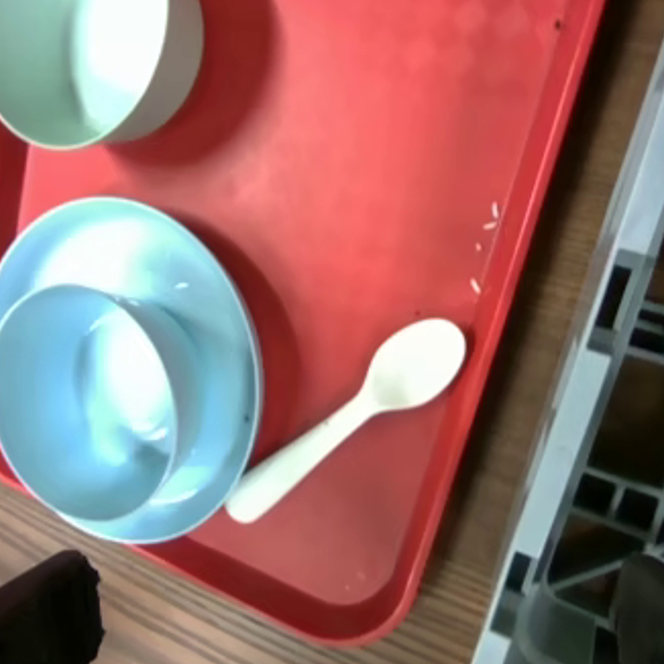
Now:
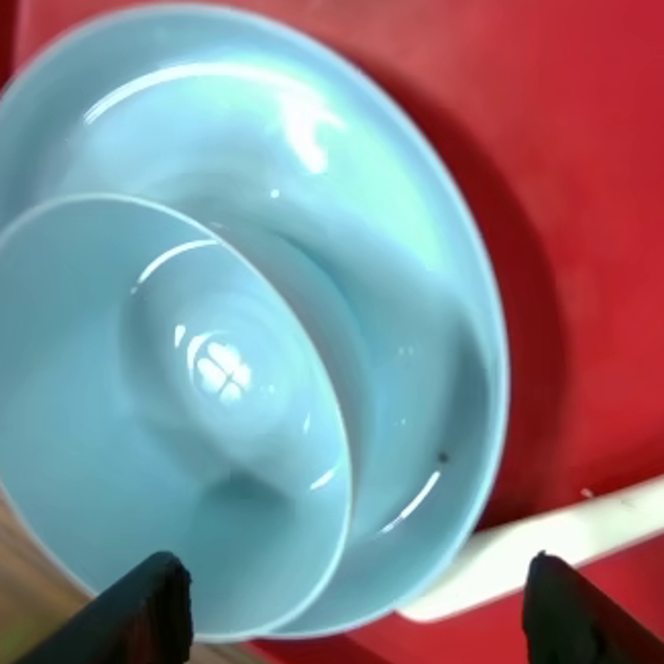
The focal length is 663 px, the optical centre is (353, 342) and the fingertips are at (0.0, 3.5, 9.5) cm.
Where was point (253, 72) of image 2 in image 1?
[132, 226]
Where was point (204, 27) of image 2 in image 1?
[106, 206]
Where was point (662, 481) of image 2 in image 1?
[341, 410]
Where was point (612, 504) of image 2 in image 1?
[321, 427]
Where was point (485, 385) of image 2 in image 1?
[254, 374]
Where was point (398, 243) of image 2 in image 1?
[214, 306]
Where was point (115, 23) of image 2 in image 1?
[63, 207]
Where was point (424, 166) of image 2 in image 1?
[213, 267]
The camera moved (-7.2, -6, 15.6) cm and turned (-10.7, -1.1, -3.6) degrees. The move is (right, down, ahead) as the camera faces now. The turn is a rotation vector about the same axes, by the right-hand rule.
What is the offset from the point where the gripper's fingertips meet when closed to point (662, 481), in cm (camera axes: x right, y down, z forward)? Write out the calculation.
Same point in image 1: (341, 410)
Lens distortion: small
With the camera's turn undone = (341, 410) rotated by (10.7, 1.1, 3.6) degrees = (353, 285)
Shift in x = 353 − 662 = -309 px
Pixels from centre = 353 − 353 = 0 px
Depth = (focal length × move right − pixels from centre × move ahead) ÷ shift = (663 × (-7.2) − 0 × 15.6) ÷ (-309) = (-4773.6 − 0) ÷ (-309) = -4773.6 ÷ (-309) = 15.4 cm
Right of the camera = (x − centre x) × depth ÷ focal length = (662 − 353) × 15.4 ÷ 663 = 7.2 cm
Down from the camera = (y − centre y) × depth ÷ focal length = (481 − 342) × 15.4 ÷ 663 = 3.2 cm
Offset = (right, down, depth) − fingertips = (7.2, 3.2, 15.4) − (0.0, 3.5, 9.5) = (7.2, -0.3, 5.9) cm
Between the fingers? no
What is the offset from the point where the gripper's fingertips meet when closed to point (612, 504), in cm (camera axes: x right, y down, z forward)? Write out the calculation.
Same point in image 1: (321, 427)
Lens distortion: small
With the camera's turn undone = (321, 427) rotated by (10.7, 1.1, 3.6) degrees = (333, 301)
Shift in x = 333 − 612 = -279 px
Pixels from centre = 333 − 353 = -20 px
Depth = (focal length × move right − pixels from centre × move ahead) ÷ shift = (663 × (-7.2) − (-20) × 15.6) ÷ (-279) = (-4773.6 − (-312)) ÷ (-279) = -4461.6 ÷ (-279) = 16.0 cm
Right of the camera = (x − centre x) × depth ÷ focal length = (612 − 353) × 16.0 ÷ 663 = 6.3 cm
Down from the camera = (y − centre y) × depth ÷ focal length = (504 − 342) × 16.0 ÷ 663 = 3.9 cm
Offset = (right, down, depth) − fingertips = (6.3, 3.9, 16.0) − (0.0, 3.5, 9.5) = (6.3, 0.4, 6.5) cm
Between the fingers? no
